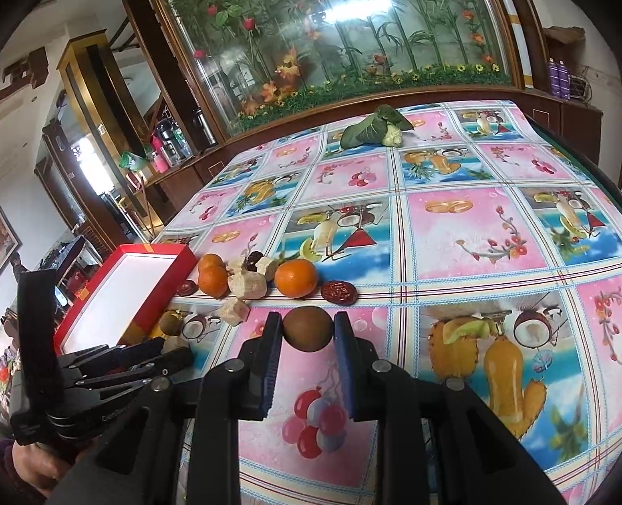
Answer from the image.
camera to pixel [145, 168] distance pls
Approx. 159.4 cm.
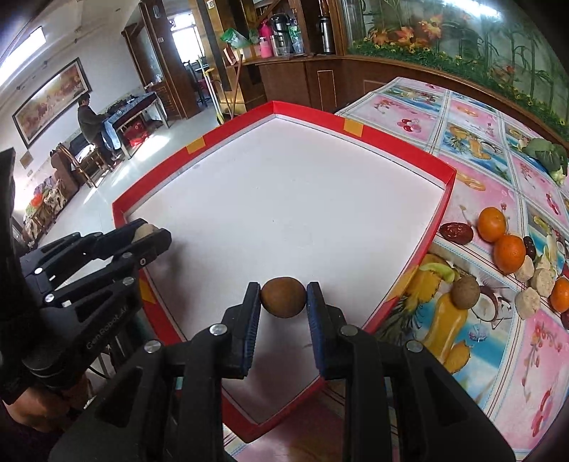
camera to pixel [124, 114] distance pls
Approx. 225.0 cm.
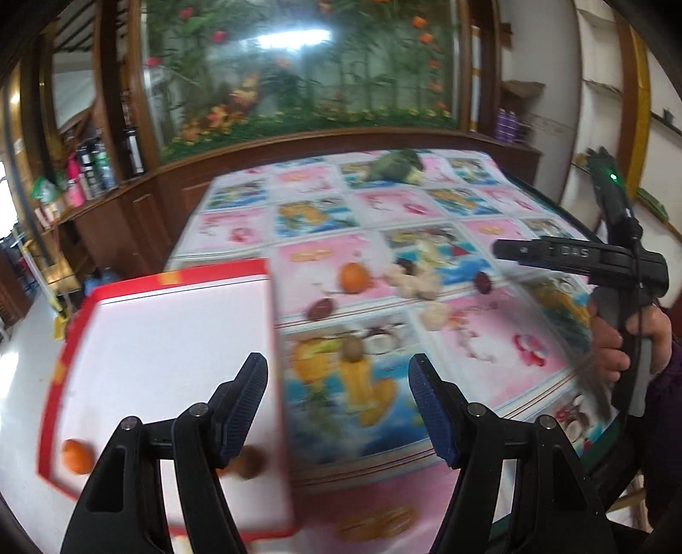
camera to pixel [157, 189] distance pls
Approx. 111.1 cm.
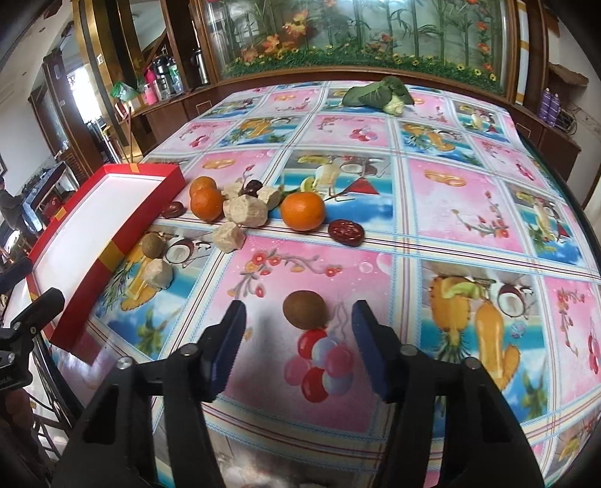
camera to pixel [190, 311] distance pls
Approx. 14.6 cm.
